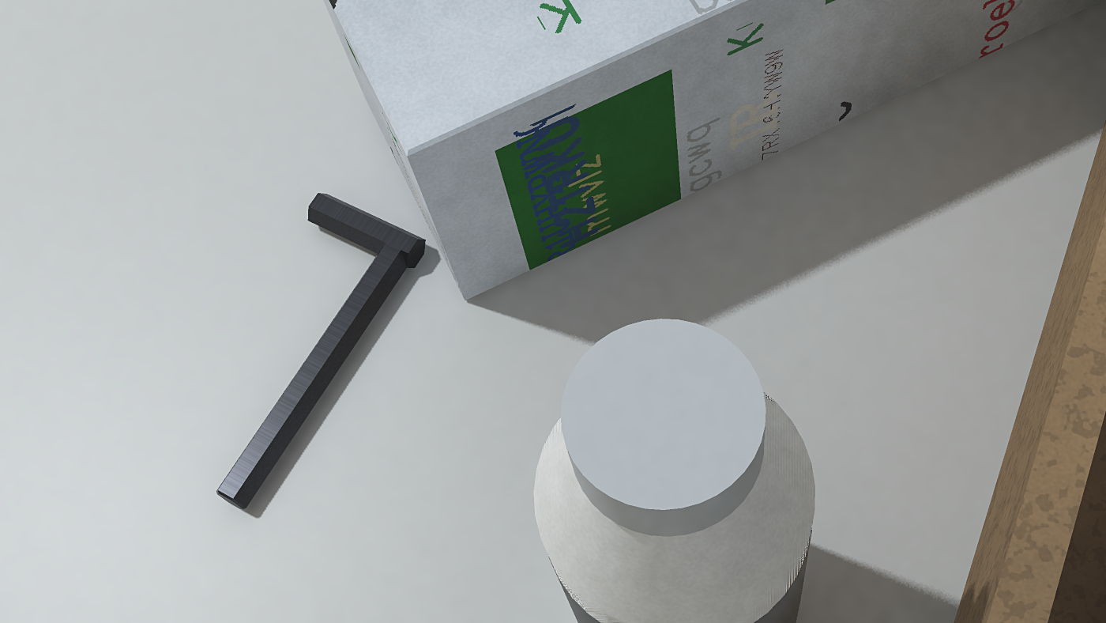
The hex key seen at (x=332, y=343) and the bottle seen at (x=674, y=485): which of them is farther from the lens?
hex key
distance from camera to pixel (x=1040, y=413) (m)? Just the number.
0.249
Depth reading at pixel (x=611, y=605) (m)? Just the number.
0.220
